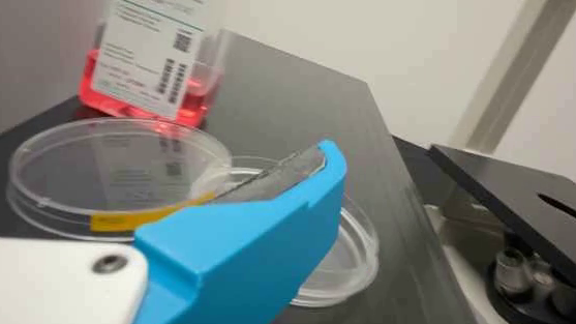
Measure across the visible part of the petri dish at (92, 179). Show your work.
Actual size ≈ 9.7 cm
Edges: (9, 179), (224, 179)
Apparent size = 224 − 9 = 215 px
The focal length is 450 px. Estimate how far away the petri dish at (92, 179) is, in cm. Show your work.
Depth = focal length × actual size / apparent size = 450 × 9.7 / 215 = 20.3 cm
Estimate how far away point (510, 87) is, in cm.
42.7
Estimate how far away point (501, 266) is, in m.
0.328
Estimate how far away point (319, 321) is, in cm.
18.0
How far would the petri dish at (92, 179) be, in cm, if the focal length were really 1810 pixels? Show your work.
Depth = focal length × actual size / apparent size = 1810 × 9.7 / 215 = 81.7 cm
